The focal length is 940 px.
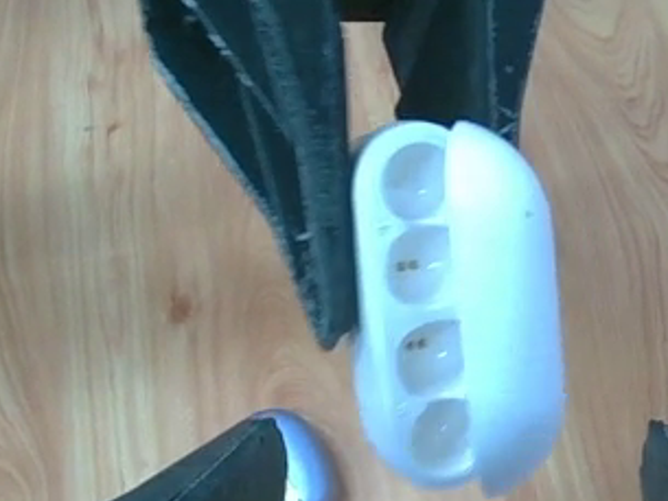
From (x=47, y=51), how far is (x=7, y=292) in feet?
0.539

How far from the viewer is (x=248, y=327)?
19.65 inches

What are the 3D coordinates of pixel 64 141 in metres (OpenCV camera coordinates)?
(-0.153, -0.062, 0.587)

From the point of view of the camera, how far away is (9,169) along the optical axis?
0.587m

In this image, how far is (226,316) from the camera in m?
0.505

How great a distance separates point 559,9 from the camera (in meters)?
0.549

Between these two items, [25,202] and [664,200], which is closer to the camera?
[664,200]

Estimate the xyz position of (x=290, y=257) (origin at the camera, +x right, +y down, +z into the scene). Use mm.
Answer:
(-7, 2, 183)

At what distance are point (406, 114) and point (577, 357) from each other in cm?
27.5

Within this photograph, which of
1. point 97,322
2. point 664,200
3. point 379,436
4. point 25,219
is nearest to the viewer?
point 379,436

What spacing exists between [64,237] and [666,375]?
336mm

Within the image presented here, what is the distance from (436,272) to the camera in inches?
6.47

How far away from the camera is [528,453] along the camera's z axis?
0.513ft

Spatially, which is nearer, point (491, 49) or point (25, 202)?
point (491, 49)

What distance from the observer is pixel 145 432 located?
485mm

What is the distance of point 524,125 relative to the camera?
0.517m

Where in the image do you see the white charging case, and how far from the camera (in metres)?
[458,309], 0.162 metres

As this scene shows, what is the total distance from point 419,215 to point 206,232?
376 mm
